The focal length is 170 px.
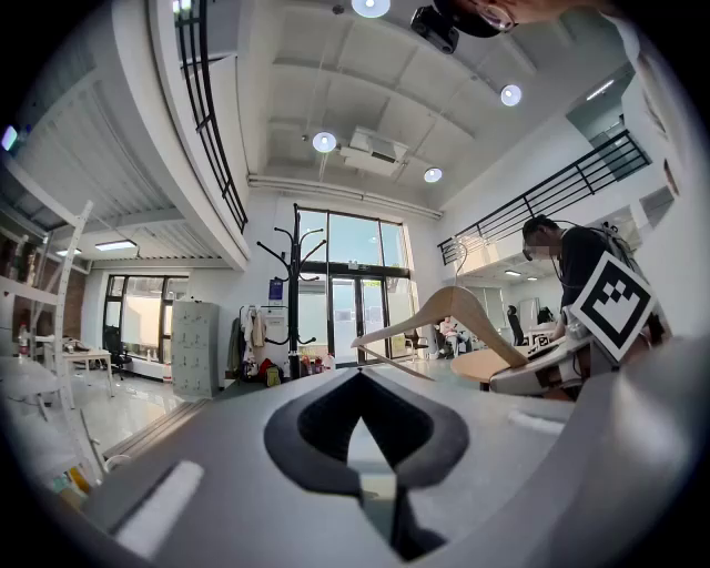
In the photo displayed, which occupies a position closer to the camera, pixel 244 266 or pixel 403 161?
pixel 244 266

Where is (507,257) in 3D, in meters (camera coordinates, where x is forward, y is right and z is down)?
(3.055, 3.441, -0.587)

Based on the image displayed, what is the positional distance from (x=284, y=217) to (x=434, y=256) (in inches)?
172.81

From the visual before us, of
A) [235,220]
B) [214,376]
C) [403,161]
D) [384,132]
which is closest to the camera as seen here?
[214,376]

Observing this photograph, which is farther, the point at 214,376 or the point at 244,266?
the point at 244,266

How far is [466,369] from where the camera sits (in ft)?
2.94

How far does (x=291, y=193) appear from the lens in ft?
12.86

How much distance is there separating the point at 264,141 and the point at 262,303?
12.634ft

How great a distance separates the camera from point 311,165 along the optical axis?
13.246 ft

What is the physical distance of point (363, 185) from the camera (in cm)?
433.1

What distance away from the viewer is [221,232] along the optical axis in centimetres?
195.4

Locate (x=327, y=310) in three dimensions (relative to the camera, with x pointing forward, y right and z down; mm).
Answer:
(3821, -678, 618)

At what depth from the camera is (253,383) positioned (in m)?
2.43

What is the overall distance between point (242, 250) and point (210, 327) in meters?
1.54

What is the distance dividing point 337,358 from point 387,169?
476.5 cm

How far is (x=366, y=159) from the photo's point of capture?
339.7cm

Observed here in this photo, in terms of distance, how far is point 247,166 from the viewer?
304.0cm

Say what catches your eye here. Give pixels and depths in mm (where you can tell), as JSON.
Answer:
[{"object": "hanger", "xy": [446, 302]}, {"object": "rack", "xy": [294, 288], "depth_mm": 767}]
